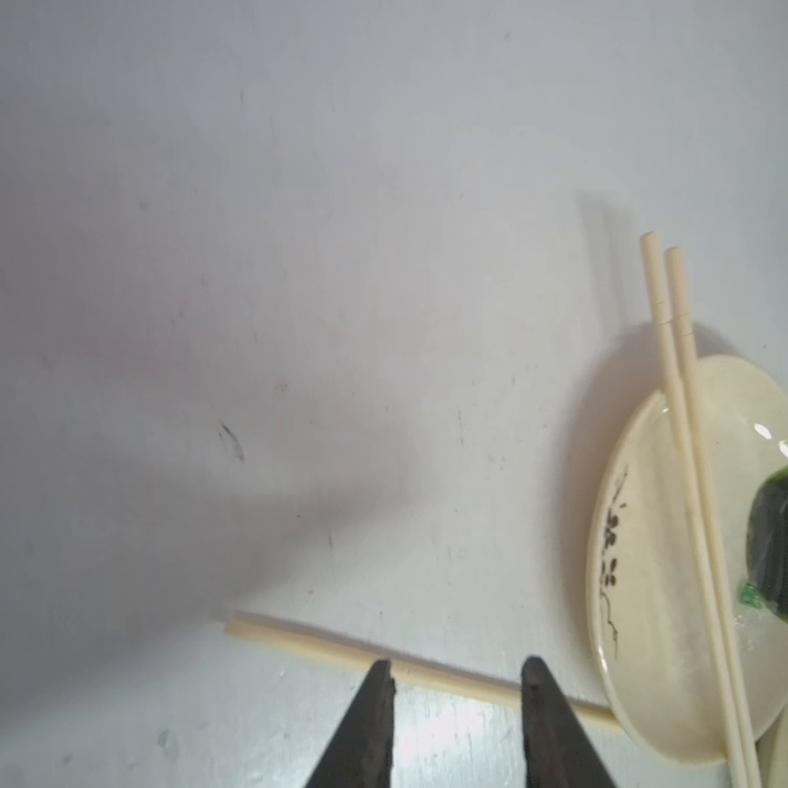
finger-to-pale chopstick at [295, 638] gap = 5 centimeters
